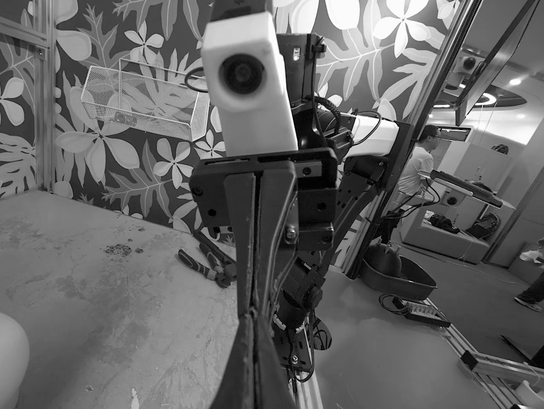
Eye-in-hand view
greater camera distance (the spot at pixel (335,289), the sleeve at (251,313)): the spot at pixel (335,289)
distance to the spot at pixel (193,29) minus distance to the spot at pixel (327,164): 16.6 in
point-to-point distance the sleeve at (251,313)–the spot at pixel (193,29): 27.6 in
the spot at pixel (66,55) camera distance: 23.1 in
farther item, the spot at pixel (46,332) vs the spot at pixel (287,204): the spot at pixel (46,332)
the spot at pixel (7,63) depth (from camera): 19.7 in
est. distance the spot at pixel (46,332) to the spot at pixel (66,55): 26.4 in
